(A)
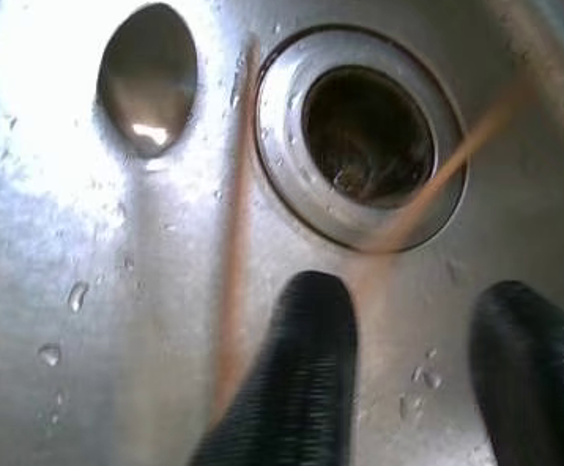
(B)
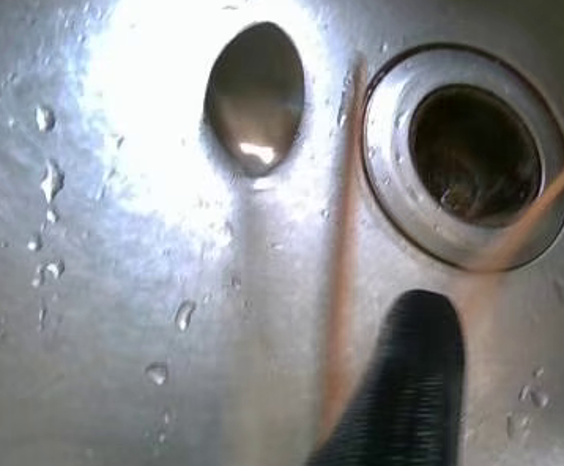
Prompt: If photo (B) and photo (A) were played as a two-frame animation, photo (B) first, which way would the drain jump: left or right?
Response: left

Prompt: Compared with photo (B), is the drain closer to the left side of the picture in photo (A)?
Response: yes

